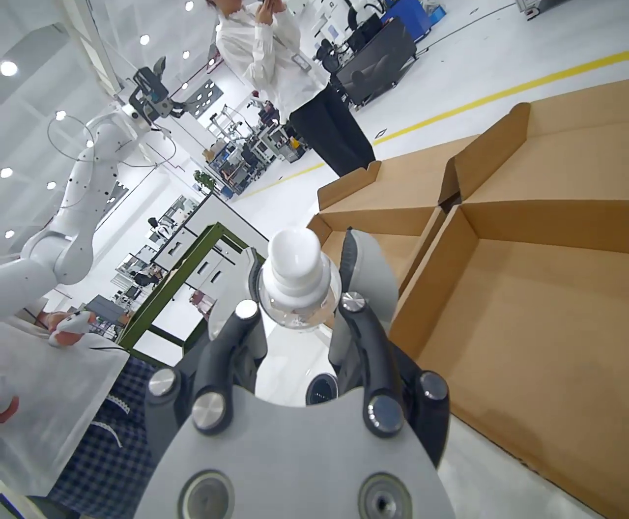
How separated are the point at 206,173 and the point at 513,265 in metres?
6.429

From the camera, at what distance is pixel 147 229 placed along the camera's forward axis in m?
5.366

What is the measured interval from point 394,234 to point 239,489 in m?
0.429

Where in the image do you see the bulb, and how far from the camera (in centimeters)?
[296, 275], 8.5 centimeters

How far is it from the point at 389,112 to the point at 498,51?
1.089 metres

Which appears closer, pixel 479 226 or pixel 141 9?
pixel 479 226

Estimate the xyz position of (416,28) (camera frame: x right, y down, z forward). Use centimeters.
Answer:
(180.8, -356.2, 343.7)

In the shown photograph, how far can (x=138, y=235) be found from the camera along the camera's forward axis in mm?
5295

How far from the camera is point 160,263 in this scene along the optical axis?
1.803m

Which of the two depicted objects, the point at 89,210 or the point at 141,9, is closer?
the point at 89,210

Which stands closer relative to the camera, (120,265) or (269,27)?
(269,27)

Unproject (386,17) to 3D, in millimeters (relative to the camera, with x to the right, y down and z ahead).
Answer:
(1227, -3444, 3182)

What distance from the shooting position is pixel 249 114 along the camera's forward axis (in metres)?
5.454

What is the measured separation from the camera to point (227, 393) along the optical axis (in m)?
0.061

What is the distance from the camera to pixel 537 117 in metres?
0.318

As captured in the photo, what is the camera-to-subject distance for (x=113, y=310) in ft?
16.115

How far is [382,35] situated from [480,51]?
4.888 ft

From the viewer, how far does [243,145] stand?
215.89 inches
